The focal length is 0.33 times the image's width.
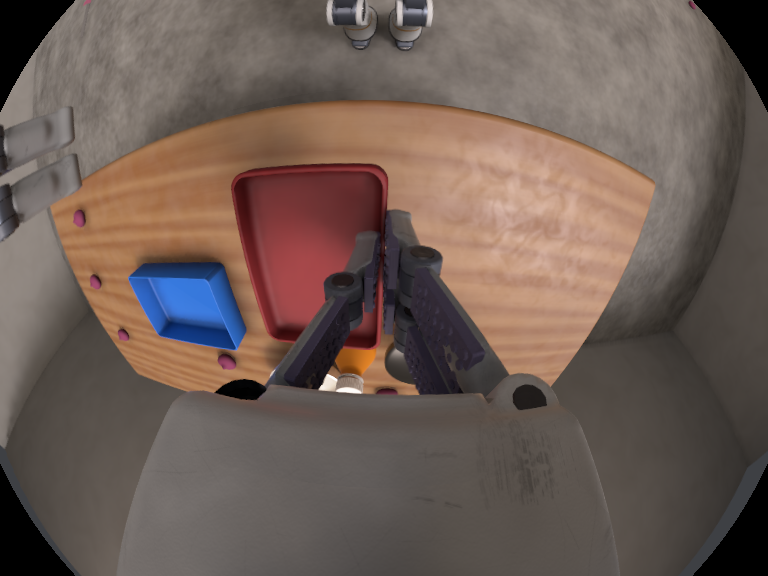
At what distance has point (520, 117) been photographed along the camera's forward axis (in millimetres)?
811

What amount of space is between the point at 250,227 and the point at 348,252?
0.067 metres

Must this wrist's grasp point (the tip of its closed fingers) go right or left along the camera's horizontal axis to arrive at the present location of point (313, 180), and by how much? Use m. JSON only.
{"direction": "left", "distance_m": 0.039}

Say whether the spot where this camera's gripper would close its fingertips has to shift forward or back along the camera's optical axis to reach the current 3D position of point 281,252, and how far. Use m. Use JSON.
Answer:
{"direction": "forward", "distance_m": 0.030}

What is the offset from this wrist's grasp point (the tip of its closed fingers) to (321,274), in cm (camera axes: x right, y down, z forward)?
(-4.1, 0.5, 3.9)

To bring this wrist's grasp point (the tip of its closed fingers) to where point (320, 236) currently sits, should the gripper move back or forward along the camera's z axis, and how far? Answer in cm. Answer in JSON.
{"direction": "forward", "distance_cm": 2.3}

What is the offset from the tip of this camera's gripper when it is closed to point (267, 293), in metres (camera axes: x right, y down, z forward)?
(-0.086, 0.018, 0.047)

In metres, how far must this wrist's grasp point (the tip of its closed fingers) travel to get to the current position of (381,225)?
0.019

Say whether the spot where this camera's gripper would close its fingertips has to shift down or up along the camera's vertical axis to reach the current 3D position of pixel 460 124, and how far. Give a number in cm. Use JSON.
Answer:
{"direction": "up", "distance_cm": 16.5}

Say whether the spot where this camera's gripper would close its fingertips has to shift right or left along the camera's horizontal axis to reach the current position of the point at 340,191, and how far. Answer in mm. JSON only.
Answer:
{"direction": "left", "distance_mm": 23}

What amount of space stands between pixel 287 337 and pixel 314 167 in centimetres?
13.2

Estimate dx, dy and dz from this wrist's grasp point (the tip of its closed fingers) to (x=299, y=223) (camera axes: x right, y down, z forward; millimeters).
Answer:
(-51, -25, 18)

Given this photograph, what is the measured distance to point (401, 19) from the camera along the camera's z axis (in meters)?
0.369

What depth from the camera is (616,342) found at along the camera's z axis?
1648 mm

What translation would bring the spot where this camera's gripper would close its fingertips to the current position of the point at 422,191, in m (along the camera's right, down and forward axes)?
(0.046, -0.098, 0.149)

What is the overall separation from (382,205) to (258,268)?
0.321 feet

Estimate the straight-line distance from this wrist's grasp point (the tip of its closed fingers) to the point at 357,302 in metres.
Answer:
0.041

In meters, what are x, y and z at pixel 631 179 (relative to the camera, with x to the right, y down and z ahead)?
(0.385, -0.169, 0.234)

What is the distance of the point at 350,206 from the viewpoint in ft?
0.462

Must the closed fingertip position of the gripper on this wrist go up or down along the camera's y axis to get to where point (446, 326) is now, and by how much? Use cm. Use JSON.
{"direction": "down", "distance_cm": 2.4}
